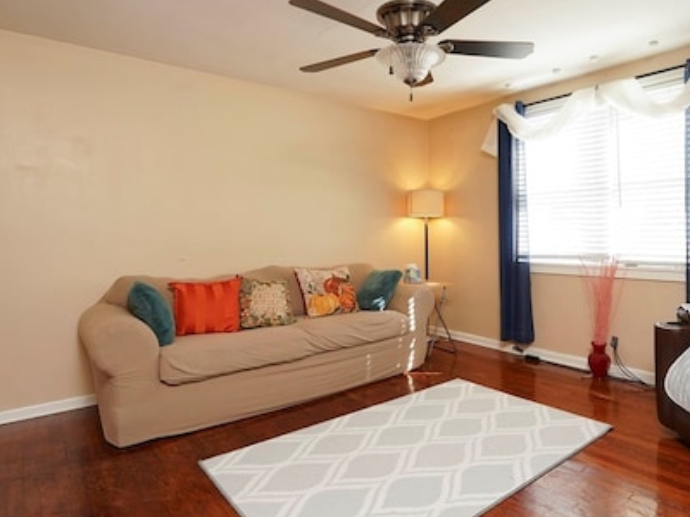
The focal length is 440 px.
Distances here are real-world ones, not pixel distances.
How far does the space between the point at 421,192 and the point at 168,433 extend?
2.98 meters

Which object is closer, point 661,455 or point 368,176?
point 661,455

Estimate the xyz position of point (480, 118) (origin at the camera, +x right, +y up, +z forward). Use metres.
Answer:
(1.42, 1.47, 4.30)

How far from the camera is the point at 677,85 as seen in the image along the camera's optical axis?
9.06 feet

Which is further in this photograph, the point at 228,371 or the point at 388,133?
the point at 388,133

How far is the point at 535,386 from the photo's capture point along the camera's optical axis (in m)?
3.17

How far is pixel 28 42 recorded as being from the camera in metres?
3.20

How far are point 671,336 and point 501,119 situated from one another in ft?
8.26

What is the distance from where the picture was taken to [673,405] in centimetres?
215

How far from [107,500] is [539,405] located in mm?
2343

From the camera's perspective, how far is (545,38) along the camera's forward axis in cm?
272

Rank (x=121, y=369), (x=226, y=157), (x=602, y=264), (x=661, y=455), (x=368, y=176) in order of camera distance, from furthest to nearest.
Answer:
(x=368, y=176) > (x=226, y=157) > (x=602, y=264) > (x=121, y=369) > (x=661, y=455)

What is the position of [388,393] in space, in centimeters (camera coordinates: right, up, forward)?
(35, -97, 328)

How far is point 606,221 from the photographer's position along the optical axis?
327 cm

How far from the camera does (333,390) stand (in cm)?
333

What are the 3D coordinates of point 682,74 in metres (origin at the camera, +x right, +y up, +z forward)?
(2.45, 1.34, 2.71)

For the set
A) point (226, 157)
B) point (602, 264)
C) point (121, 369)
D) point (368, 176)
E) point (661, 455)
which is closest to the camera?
point (661, 455)

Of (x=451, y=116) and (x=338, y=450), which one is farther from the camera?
(x=451, y=116)

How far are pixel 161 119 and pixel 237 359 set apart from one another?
6.46ft

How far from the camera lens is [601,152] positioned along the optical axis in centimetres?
325

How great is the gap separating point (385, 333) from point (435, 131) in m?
2.57

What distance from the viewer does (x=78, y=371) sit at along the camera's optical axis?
3.47 meters

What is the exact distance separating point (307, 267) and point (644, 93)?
308cm
